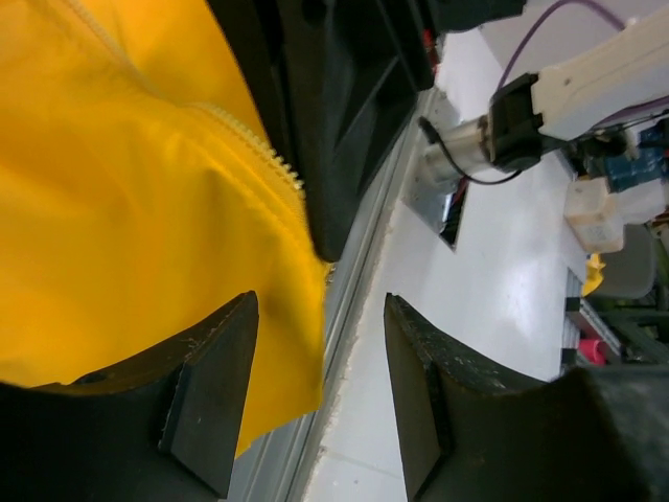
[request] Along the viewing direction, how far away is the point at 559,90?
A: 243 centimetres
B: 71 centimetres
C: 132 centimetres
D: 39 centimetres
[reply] D
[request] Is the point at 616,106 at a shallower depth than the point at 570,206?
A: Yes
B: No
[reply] A
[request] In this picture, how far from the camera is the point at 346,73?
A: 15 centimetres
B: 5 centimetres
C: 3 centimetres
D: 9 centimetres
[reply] A
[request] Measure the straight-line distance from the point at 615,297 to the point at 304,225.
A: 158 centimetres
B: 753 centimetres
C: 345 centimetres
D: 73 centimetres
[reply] A
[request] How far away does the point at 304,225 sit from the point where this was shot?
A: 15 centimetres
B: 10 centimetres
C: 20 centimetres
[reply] A
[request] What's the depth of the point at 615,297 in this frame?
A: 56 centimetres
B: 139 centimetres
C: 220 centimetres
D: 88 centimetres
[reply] B
